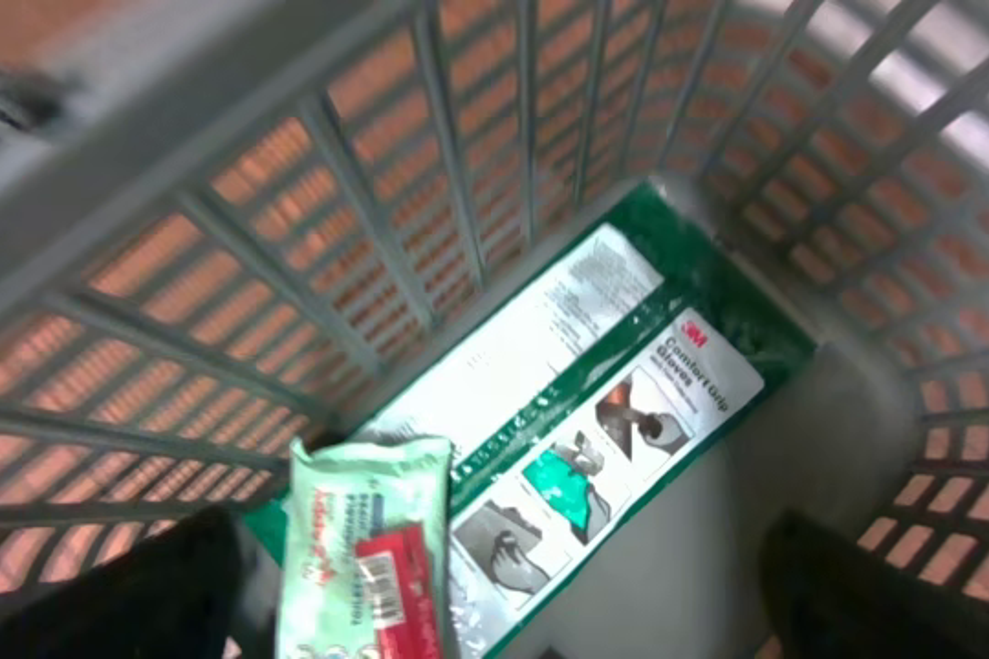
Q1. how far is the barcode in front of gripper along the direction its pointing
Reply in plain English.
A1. 12.9cm along the approach axis.

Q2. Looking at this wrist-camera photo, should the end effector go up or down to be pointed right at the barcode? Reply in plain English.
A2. It has to go down to point at the barcode.

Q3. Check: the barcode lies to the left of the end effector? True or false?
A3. True.

